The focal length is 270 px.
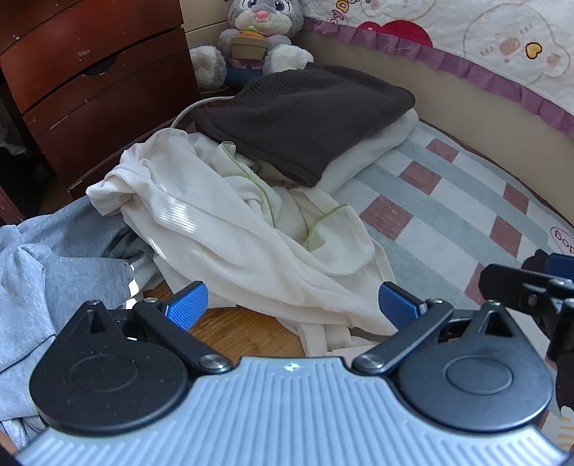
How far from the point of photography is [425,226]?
0.410m

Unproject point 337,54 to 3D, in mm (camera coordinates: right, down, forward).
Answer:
(143, -523, 671)

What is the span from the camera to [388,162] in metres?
0.507

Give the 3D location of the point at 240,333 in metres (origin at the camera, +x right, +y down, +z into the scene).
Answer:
(-0.065, 0.138, 0.331)

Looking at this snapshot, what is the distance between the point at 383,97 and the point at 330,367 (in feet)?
1.645

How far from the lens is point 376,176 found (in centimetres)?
48.3

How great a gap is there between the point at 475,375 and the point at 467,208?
48.7cm

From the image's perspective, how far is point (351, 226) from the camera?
399 mm

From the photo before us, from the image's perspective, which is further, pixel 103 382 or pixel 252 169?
pixel 252 169

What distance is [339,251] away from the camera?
1.263ft

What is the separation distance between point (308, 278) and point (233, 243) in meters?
0.101

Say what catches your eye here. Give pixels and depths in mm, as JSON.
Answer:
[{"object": "crumpled ribbed cream garment", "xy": [230, 229], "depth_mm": 331}]

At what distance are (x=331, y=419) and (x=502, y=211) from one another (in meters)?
0.575

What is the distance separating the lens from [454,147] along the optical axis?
54.2 centimetres

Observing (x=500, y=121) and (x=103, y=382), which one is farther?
(x=500, y=121)

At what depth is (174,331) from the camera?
0.242 feet

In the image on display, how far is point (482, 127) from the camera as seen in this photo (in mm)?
483

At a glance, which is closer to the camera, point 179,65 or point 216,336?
point 216,336
